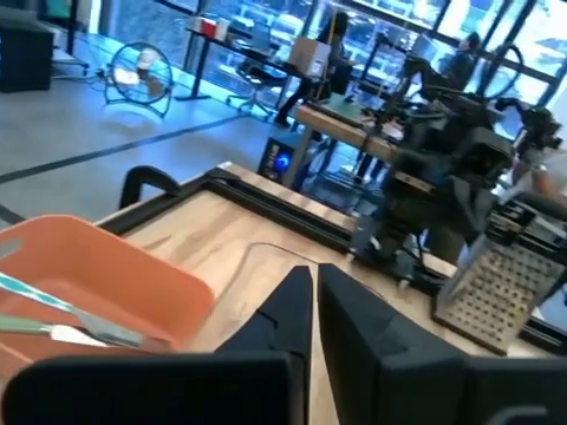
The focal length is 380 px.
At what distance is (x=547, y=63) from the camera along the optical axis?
12.425 ft

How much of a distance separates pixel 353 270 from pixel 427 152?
0.776 feet

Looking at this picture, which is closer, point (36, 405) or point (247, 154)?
point (36, 405)

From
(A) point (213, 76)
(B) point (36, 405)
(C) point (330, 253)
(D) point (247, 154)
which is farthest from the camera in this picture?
(A) point (213, 76)

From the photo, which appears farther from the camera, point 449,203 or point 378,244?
point 378,244

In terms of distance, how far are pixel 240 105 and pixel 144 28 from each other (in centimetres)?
155.8

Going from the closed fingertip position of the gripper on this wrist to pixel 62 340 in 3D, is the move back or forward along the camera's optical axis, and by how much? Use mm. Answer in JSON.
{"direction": "forward", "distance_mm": 211}

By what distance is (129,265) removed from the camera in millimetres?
394

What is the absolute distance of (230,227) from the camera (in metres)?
0.66

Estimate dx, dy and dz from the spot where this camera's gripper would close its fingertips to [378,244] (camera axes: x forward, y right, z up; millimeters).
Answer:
(592, 164, -40)

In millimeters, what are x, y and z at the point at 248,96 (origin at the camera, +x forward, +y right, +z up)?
(4735, -431, 1437)

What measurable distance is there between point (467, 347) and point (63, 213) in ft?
6.55

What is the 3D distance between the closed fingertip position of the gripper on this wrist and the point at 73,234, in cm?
37.0

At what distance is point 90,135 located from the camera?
2.92 meters

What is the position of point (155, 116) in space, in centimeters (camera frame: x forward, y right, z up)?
(377.4, -126.6, 95.1)

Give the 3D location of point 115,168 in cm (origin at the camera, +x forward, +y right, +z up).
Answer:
(257.9, -113.9, 29.9)

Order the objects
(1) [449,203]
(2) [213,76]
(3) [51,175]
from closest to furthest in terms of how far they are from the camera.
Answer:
(1) [449,203] < (3) [51,175] < (2) [213,76]

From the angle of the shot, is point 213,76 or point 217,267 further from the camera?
point 213,76

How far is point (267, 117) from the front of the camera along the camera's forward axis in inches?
189.97

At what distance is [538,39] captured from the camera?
3769mm

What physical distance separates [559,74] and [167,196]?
444.7 cm

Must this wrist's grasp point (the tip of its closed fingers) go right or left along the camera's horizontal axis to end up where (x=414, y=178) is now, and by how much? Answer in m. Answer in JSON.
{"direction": "right", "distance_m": 0.151}

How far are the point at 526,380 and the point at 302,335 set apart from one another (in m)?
0.04

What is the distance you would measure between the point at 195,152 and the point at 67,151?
1.03m

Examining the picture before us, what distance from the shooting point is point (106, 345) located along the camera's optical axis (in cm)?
34.8

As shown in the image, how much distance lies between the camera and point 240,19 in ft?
14.43

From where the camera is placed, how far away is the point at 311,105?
2081mm
